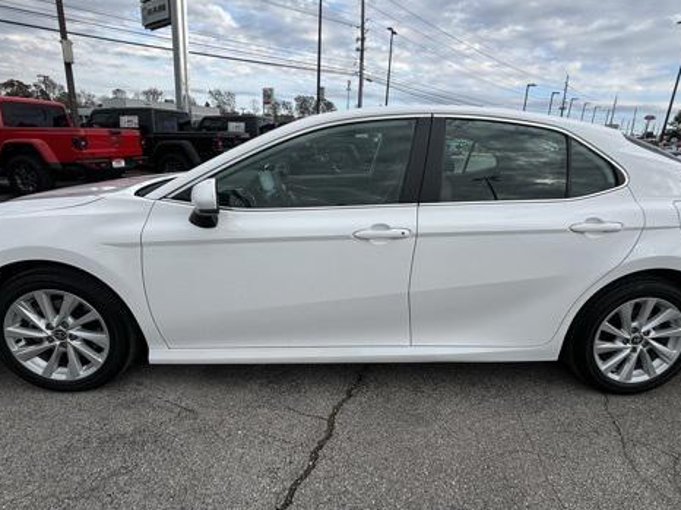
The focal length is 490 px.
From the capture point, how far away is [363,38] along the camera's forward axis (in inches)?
1358

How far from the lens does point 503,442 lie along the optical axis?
7.83ft

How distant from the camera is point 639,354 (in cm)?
270

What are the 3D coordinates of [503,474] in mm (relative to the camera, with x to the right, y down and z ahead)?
(728, 974, 2178)

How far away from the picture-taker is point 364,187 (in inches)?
101

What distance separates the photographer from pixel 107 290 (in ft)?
8.62

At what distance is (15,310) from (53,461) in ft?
2.90

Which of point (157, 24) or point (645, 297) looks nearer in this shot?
point (645, 297)

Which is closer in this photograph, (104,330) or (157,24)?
(104,330)

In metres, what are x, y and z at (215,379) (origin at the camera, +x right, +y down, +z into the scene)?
(-0.74, 0.73, 2.93)

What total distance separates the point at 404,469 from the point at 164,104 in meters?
67.2

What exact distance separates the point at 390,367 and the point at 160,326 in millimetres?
1387

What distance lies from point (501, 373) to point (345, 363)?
98cm

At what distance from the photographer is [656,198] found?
253 cm

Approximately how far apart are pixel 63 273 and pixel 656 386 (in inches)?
131

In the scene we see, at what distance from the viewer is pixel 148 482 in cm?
214

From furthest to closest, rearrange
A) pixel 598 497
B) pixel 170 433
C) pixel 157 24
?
pixel 157 24 → pixel 170 433 → pixel 598 497

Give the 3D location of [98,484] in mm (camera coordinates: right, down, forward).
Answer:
(-1027, 975, 2128)

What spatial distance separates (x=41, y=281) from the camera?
8.56 ft

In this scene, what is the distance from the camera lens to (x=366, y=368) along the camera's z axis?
306 centimetres

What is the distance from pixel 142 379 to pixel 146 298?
61 centimetres

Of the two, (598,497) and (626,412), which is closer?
(598,497)

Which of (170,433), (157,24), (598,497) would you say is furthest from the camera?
(157,24)
